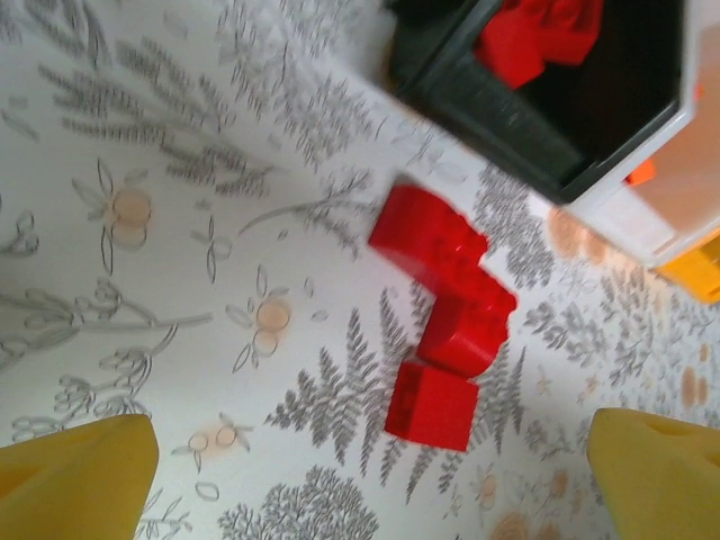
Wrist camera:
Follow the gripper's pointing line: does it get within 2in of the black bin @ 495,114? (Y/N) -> N
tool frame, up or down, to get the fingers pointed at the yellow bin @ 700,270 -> down
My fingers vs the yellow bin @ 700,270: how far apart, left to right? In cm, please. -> right by 24.6
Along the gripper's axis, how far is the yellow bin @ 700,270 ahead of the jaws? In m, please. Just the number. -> 0.220
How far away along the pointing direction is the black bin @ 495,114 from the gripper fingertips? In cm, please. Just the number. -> 11.8
